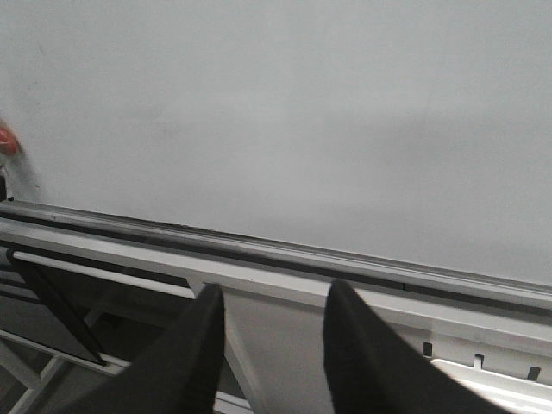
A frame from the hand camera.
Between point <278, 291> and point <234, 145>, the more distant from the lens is point <278, 291>.
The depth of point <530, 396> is 0.347 m.
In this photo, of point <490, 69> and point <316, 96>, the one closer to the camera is point <490, 69>.
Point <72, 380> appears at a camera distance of 1.254 m.
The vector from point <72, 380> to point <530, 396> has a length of 1.276 m.
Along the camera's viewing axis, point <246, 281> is 0.387 m out.
